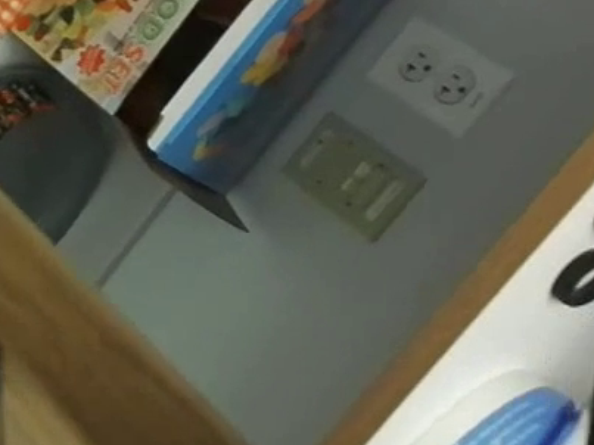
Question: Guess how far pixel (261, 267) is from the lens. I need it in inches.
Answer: 39.4

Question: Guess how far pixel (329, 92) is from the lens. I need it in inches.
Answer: 40.4

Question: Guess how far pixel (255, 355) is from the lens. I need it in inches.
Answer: 38.6

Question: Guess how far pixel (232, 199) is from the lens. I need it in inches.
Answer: 40.6

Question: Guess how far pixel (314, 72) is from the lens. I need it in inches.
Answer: 38.4

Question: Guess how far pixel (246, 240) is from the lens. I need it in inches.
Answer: 39.9

